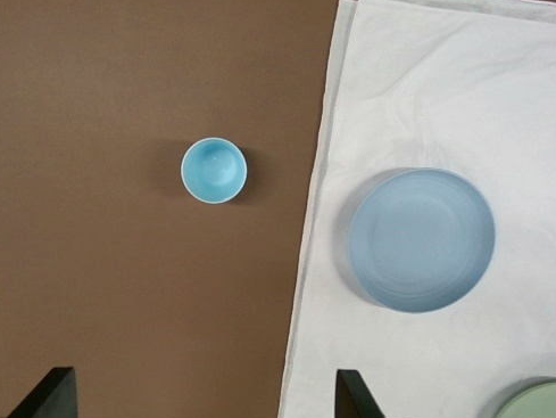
width (the blue plate located at 423,229):
19.8 centimetres
the blue cup located at 213,165 - width:
8.3 centimetres
distance the blue plate located at 423,229 to the blue cup located at 213,165:
29.8 centimetres
